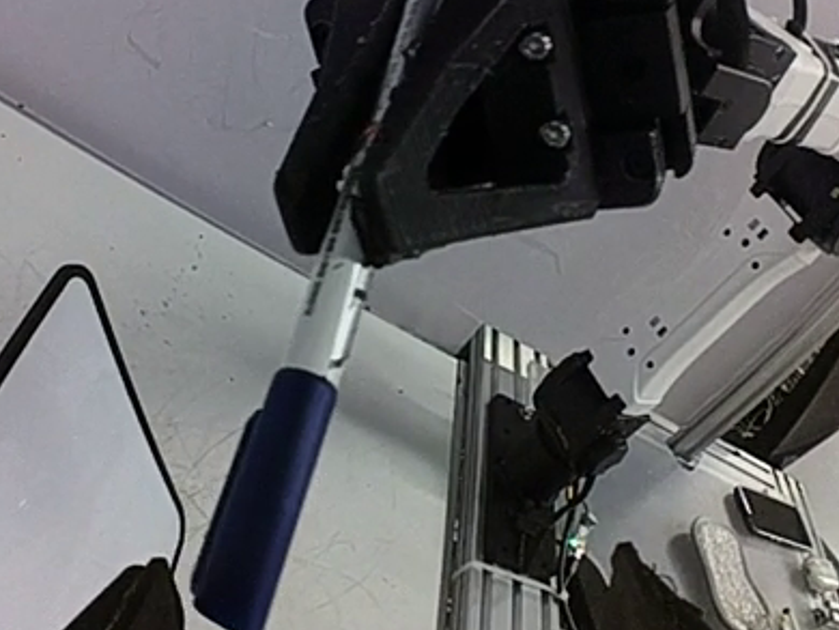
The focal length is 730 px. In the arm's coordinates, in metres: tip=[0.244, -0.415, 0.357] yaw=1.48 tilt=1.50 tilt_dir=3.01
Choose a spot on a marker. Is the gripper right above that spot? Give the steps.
Marker: at (317, 349)
Where the gripper would land: below the image
Offset right in the image ≈ -0.019 m
Offset up in the image ≈ 0.033 m
Image right, in the arm's axes = (cos(yaw), sin(yaw)) = (cos(1.48), sin(1.48)) = (0.091, 0.996)
Image up, in the arm's axes = (-sin(yaw), cos(yaw)) = (-0.996, 0.091)
Move = offset right × image right + offset up × image up = -0.019 × (0.091, 0.996) + 0.033 × (-0.996, 0.091) = (-0.035, -0.016) m
Target = tip + move = (0.244, -0.415) + (-0.035, -0.016) = (0.209, -0.431) m
Distance to move = √((-0.035)² + (-0.016)²) = 0.038 m
Lined up (within 0.02 m)? 0.038 ≥ 0.02, so no
